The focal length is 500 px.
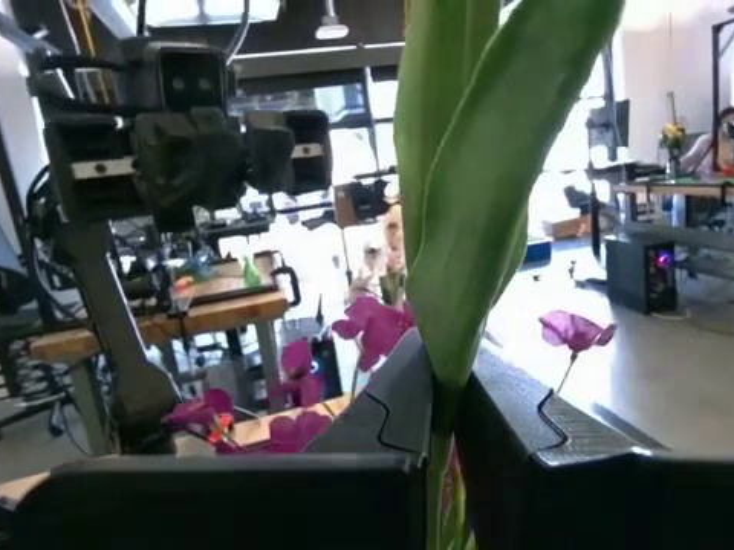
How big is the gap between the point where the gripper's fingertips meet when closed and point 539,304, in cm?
392.3

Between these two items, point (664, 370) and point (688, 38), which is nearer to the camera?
point (664, 370)

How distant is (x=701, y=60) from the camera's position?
156.61 inches

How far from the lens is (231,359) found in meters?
3.20

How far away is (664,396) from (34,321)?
2.63 m

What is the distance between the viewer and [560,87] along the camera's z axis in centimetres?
6.8

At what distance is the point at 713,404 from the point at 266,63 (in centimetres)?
455.8

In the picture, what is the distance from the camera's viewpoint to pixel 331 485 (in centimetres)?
3.4

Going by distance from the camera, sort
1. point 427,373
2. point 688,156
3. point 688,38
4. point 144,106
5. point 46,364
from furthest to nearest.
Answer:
point 688,38 > point 688,156 > point 46,364 > point 144,106 > point 427,373

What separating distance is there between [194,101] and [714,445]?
2261 mm

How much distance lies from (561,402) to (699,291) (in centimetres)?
409.6

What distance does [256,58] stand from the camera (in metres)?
4.83

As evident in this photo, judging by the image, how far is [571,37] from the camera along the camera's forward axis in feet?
0.21

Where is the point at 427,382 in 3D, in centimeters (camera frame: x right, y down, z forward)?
(1.0, 1.7, 7.8)

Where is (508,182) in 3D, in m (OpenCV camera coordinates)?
(0.022, -0.014, 0.075)

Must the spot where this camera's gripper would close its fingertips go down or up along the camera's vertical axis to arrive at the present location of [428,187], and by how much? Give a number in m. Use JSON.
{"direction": "up", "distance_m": 0.033}

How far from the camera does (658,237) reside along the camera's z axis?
3.24m

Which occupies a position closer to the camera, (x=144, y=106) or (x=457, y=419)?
(x=457, y=419)

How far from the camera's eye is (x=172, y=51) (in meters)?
0.35

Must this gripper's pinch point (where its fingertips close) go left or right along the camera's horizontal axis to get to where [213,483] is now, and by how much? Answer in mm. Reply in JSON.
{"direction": "left", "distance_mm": 28}

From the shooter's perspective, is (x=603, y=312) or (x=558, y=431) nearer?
(x=558, y=431)

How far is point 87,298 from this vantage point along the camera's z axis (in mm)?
627

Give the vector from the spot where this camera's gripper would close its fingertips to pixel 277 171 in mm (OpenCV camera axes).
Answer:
(-75, -85, 218)

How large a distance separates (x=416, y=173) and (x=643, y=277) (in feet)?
11.96

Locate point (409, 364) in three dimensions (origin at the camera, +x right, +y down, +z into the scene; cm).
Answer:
(0.7, 1.5, 8.5)

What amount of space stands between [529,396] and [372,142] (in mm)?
5177

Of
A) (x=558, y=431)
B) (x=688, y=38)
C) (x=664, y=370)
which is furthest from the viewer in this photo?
(x=688, y=38)
